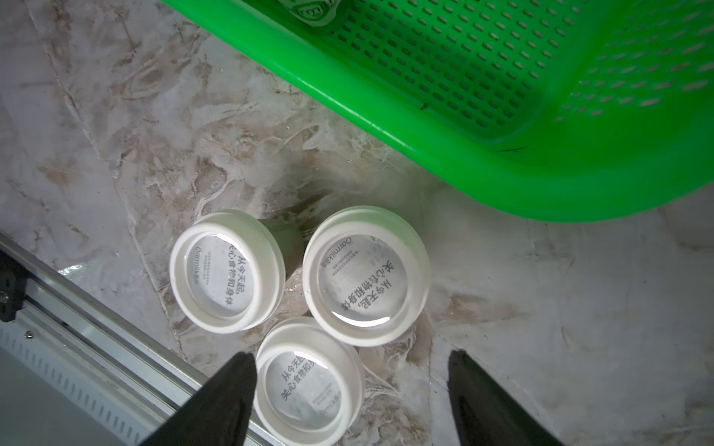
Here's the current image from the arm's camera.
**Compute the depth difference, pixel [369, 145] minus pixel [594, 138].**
Seen from the camera, pixel [369, 145] lies further off than pixel [594, 138] by about 83 millimeters.

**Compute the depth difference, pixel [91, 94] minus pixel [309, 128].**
Seen from the camera, pixel [91, 94] lies further off than pixel [309, 128] by about 41 millimeters.

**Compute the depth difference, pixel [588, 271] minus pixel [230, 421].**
Seen from the camera, pixel [588, 271] lies further off than pixel [230, 421] by about 97 millimeters.

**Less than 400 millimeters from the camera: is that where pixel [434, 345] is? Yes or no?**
yes

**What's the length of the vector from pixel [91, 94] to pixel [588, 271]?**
Pixel [91, 94] and pixel [588, 271] sit about 457 millimeters from each other.

